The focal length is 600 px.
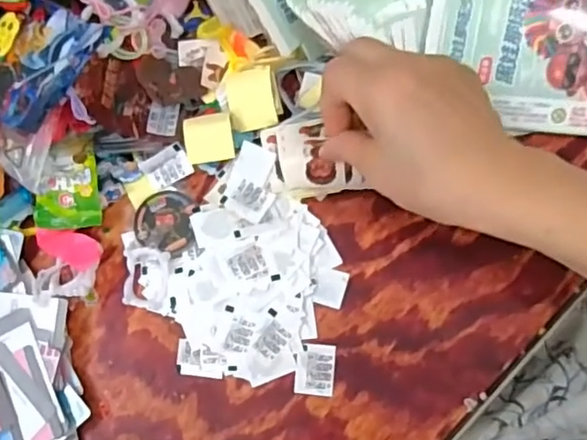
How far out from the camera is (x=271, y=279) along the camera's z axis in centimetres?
38.7

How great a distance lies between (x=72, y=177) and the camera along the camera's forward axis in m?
0.388

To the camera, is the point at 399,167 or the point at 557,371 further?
the point at 557,371

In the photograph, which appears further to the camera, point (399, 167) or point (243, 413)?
point (243, 413)

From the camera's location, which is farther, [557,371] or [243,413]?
[557,371]

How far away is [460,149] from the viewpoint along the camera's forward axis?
322 mm

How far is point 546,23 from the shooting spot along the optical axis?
1.308 feet

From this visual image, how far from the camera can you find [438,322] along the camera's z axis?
0.390 meters

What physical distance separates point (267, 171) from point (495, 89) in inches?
5.70

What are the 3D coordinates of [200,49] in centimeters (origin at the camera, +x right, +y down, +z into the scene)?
(-6.6, -11.6, 42.5)

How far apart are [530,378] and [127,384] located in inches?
10.85

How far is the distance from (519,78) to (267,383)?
0.786 feet

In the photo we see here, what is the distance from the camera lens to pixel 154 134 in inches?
15.79

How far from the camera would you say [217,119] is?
40.1cm

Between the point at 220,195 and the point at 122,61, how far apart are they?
0.375ft

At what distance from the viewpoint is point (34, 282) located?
0.384m

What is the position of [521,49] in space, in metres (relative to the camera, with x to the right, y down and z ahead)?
(0.130, -0.098, 0.401)

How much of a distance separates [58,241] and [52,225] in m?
0.014

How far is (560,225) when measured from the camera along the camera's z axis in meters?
0.322

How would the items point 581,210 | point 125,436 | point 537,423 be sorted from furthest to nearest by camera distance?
point 537,423 > point 125,436 > point 581,210

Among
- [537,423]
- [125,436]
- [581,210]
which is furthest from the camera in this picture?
[537,423]

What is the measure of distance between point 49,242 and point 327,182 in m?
0.193

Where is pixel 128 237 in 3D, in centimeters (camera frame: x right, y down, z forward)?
(-11.5, 1.2, 40.6)
